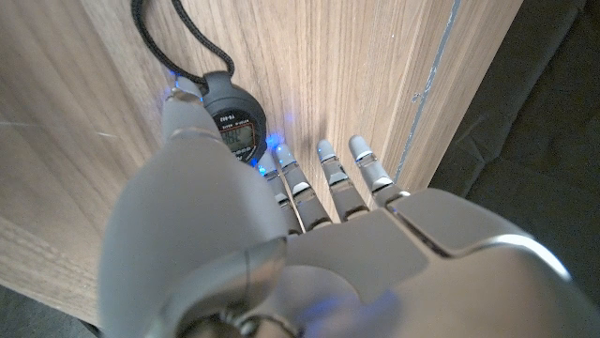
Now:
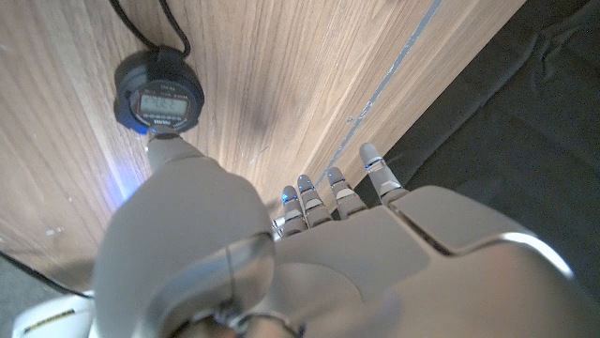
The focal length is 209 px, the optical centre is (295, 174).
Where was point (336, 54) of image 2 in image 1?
[390, 24]
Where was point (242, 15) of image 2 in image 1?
[294, 17]
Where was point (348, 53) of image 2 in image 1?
[402, 18]
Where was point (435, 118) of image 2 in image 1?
[513, 58]
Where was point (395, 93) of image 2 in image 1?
[458, 47]
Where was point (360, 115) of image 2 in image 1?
[425, 88]
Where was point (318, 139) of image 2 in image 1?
[386, 132]
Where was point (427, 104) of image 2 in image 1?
[495, 47]
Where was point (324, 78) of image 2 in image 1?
[382, 57]
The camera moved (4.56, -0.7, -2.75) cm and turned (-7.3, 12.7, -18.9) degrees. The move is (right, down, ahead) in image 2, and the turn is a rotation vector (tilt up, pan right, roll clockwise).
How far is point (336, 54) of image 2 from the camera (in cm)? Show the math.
In image 1: (390, 24)
Lens distortion: small, but non-square pixels can throw off triangulation
Estimated depth ≈ 23.8 cm
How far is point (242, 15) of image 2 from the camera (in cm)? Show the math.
In image 1: (294, 17)
Lens distortion: small, but non-square pixels can throw off triangulation
Estimated depth ≈ 16.1 cm
